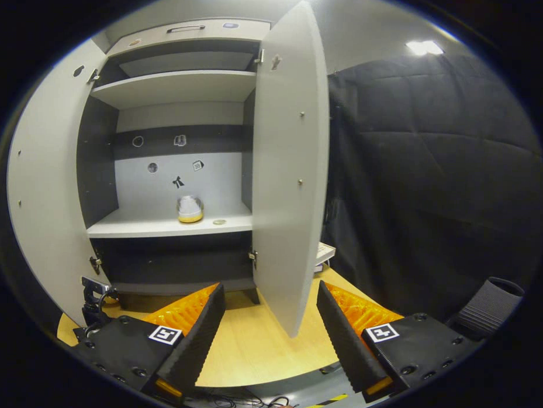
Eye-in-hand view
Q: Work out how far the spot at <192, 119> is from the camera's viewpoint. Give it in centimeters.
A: 58.0
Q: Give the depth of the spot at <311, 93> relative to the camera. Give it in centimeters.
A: 17.8
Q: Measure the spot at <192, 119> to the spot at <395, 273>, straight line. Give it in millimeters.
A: 1219
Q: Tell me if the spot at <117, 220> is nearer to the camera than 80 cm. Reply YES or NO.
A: YES
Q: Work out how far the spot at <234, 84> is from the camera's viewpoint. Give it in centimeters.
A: 43.3
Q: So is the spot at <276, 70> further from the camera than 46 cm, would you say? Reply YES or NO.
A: NO
